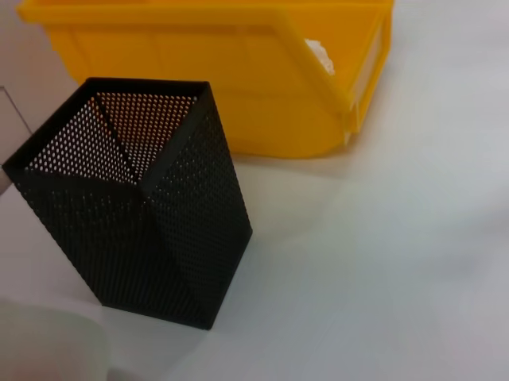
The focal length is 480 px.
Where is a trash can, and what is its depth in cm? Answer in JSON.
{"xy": [126, 175], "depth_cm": 29.2}
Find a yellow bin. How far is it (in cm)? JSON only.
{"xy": [283, 107], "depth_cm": 30.6}
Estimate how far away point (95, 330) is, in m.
0.274
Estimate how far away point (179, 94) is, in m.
0.240
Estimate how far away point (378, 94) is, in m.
0.385
